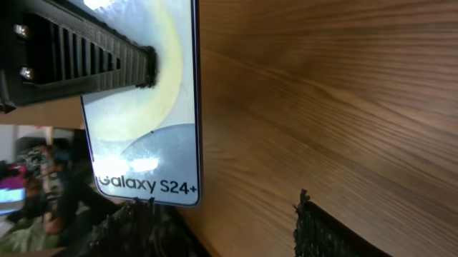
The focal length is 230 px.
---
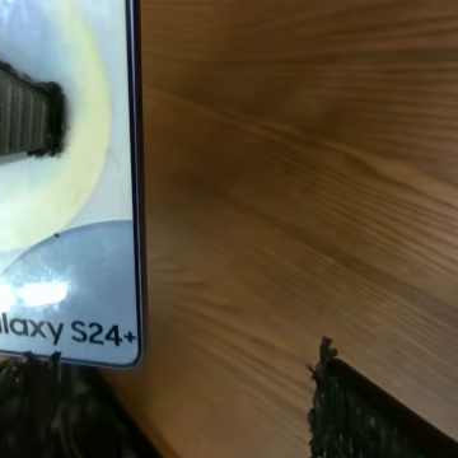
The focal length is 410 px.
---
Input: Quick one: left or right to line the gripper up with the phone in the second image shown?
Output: Left.
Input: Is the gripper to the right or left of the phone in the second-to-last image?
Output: Right.
